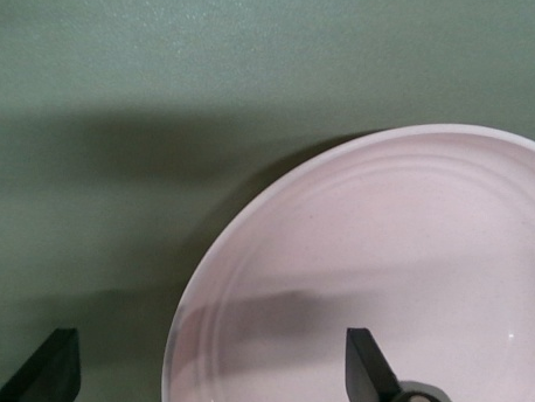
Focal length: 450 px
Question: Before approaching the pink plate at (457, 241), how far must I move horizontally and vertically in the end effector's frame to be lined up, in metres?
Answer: right by 0.101 m; up by 0.029 m

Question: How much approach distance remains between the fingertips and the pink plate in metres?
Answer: 0.027 m

